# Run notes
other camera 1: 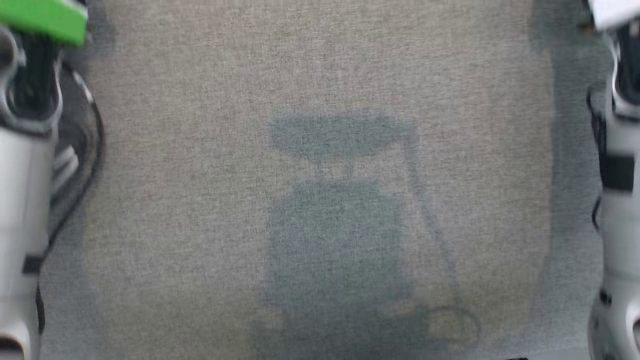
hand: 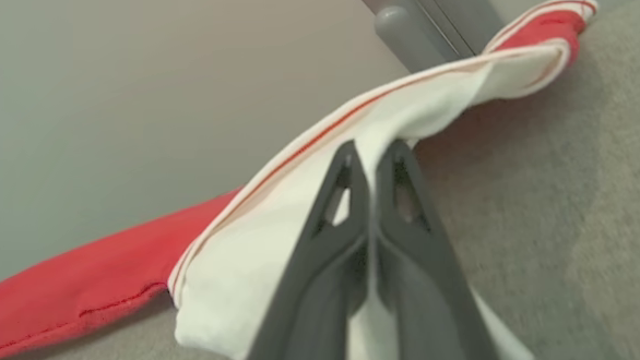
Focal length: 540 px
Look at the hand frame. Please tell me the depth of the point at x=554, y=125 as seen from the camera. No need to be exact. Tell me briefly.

Approximately 17cm.

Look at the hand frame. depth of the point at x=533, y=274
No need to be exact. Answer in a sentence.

It's about 14cm away.

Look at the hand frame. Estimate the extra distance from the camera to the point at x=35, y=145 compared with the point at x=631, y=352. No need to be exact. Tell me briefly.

Around 59cm deeper.

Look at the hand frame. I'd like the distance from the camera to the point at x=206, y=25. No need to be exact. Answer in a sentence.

It's 54cm away.

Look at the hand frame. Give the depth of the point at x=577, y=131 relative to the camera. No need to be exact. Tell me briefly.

16cm, roughly.

